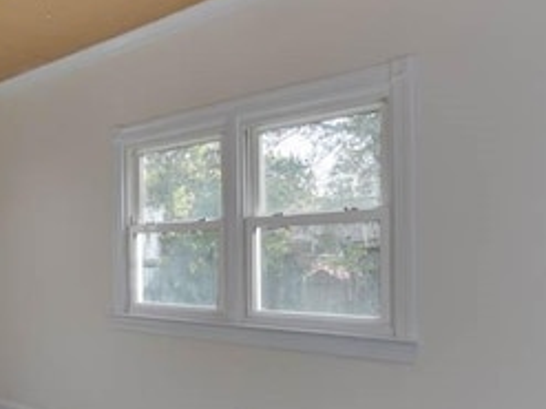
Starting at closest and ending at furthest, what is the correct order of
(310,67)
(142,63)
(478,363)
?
(478,363) < (310,67) < (142,63)

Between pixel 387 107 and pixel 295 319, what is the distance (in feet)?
3.69

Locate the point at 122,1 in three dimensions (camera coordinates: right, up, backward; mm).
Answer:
(-866, 1154, -3740)

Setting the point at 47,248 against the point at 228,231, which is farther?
the point at 47,248

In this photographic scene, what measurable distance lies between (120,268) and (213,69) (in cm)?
142

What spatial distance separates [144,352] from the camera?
4.11 metres

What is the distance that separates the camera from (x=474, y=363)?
2940 mm

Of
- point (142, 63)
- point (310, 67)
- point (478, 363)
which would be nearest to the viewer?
point (478, 363)

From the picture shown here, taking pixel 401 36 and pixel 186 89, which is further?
pixel 186 89

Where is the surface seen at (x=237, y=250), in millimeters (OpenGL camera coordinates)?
(-214, -260, -3707)

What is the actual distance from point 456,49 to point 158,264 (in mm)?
2123

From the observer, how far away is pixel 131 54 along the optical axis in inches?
171

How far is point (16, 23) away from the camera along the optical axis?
3931 millimetres

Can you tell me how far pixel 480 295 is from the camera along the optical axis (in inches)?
116

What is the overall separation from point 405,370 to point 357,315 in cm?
34

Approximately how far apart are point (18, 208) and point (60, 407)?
5.34ft

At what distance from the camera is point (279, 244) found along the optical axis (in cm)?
360

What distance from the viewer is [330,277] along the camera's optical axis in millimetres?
3394

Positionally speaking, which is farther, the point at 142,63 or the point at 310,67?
the point at 142,63

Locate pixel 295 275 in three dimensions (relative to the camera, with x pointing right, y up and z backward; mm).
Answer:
(90, -372, -3534)

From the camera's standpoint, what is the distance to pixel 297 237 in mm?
3525

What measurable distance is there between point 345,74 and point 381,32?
0.23 m

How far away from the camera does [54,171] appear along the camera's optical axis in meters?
4.79
